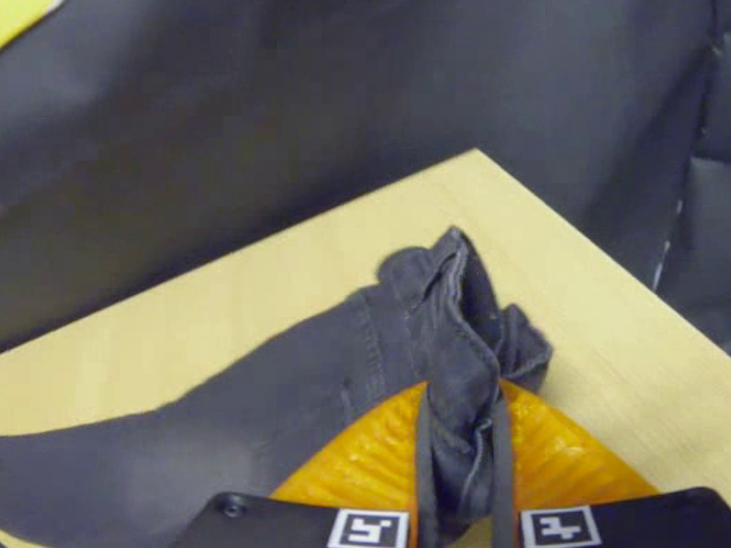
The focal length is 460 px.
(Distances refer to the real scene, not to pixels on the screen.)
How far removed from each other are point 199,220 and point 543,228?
36.4 cm

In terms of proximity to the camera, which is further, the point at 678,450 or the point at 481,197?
the point at 481,197

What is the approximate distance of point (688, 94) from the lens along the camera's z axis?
453 millimetres

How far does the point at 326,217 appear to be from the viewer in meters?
0.489

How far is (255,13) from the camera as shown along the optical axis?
0.344 meters

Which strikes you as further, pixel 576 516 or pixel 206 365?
pixel 206 365

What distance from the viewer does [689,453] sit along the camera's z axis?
17.3 centimetres

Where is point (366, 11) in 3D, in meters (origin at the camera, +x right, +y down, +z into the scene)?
(-0.011, -0.283, 0.367)

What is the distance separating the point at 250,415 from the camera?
0.282 m

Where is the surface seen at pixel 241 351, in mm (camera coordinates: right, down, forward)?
(-109, 77, 376)

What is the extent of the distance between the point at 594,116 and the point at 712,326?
0.623m

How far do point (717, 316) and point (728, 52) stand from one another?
23.32 inches

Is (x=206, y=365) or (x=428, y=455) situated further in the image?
(x=206, y=365)

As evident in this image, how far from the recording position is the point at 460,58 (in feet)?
1.362

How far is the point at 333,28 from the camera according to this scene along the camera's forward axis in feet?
1.226

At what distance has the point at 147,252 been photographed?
0.498 meters

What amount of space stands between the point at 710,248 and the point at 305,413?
738 mm

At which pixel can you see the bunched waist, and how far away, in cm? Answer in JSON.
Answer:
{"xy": [456, 348], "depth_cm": 14.3}
